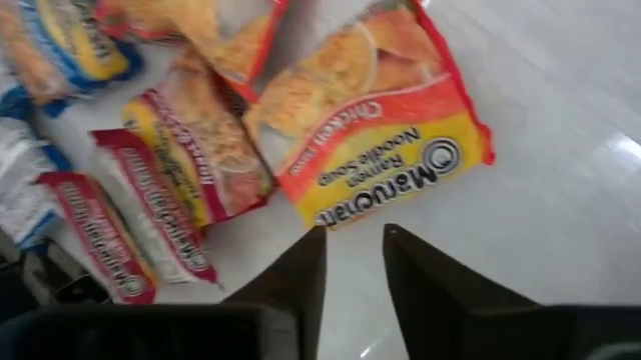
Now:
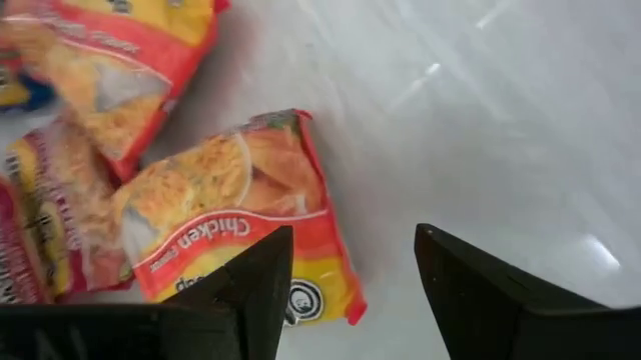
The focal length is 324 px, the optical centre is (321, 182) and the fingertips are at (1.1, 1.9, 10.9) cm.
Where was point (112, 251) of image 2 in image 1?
[247, 173]
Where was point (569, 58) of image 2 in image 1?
out of view
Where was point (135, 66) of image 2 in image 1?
out of view
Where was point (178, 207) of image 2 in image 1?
[309, 110]
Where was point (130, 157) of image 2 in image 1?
[252, 79]
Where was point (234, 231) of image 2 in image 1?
[366, 115]
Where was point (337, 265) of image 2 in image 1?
[467, 117]
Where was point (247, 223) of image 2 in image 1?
[378, 104]
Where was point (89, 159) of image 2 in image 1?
[210, 95]
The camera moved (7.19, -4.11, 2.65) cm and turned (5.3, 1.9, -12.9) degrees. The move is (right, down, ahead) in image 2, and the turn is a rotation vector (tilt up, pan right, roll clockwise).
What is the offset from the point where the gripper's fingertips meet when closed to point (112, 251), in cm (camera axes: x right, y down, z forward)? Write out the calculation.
Same point in image 1: (247, 173)
Lens distortion: small
Corrected for the turn = (247, 173) rotated by (-5.3, -1.9, 12.9) degrees = (236, 185)
Shift in x = 236 - 112 = 124 px
Pixels from centre = 236 - 321 = -85 px
Depth = (focal length × move right - pixels from centre × move ahead) / shift = (324 × 7.19 - (-85) × 2.65) / 124 = (2329.56 - (-225.25)) / 124 = 2554.81 / 124 = 20.6 cm
Right of the camera ≈ -13.4 cm
Down from the camera ≈ 4.5 cm
Offset = (right, down, depth) - fingertips = (-13.4, 4.5, 20.6) - (1.1, 1.9, 10.9) = (-14.5, 2.6, 9.7) cm
Would the fingertips close on that exact spot? no
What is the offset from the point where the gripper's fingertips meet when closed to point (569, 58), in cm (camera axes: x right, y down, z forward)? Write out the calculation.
Same point in image 1: out of view, so can't triangulate
Depth by eye ≈ 13.3 cm
Right of the camera ≈ 10.3 cm
Down from the camera ≈ -5.2 cm
Offset = (right, down, depth) - fingertips = (10.3, -5.2, 13.3) - (1.1, 1.9, 10.9) = (9.2, -7.1, 2.4) cm
Would the fingertips close on that exact spot? no
